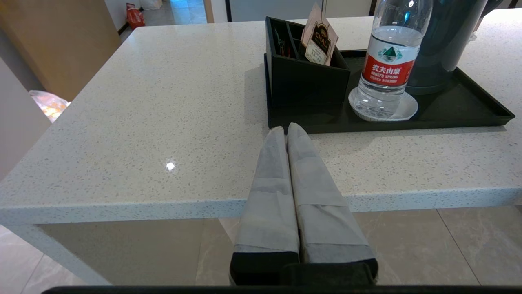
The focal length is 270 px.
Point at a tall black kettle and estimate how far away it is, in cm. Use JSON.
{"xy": [457, 13], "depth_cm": 36.0}
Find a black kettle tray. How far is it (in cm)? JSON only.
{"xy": [463, 106], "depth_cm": 41.8}
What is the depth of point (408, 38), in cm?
31.5
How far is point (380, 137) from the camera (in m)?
0.373
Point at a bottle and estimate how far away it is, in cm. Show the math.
Location: (401, 19)
Endpoints: (367, 49), (413, 61)
Size in pixels = √((413 − 367)² + (61 − 49)²) = 48 px
Physical size ≈ 5.9 cm
Distance from the camera = focal length × physical size / size in pixels = 270 × 5.9 / 48 = 33.2 cm
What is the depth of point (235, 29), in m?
0.699
